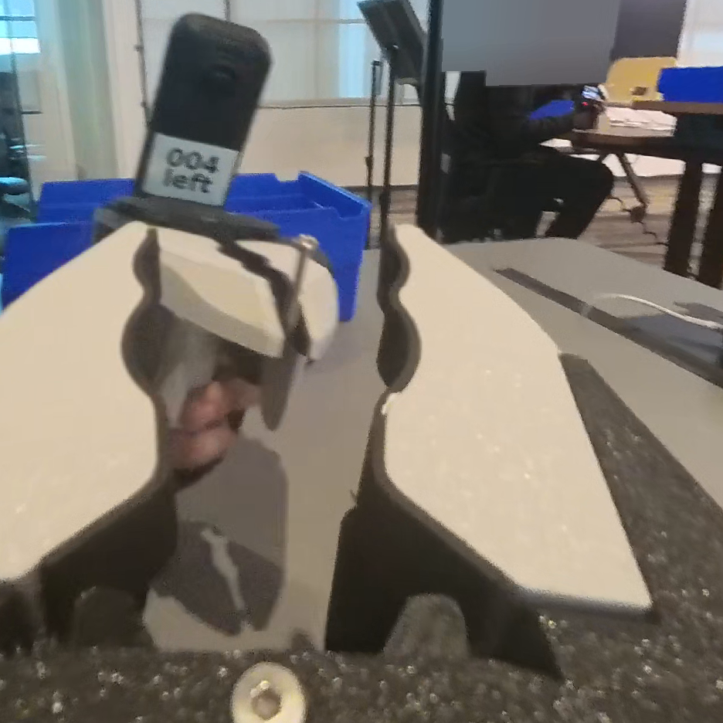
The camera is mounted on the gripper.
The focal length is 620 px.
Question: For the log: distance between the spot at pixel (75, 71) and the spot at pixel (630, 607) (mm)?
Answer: 4972

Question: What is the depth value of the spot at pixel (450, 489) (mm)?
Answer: 76

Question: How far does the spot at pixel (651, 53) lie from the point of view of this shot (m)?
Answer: 4.477

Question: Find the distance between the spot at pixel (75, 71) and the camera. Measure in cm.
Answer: 401.8

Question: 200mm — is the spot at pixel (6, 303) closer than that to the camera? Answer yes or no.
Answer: No.

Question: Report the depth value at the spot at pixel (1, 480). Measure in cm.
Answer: 6.8

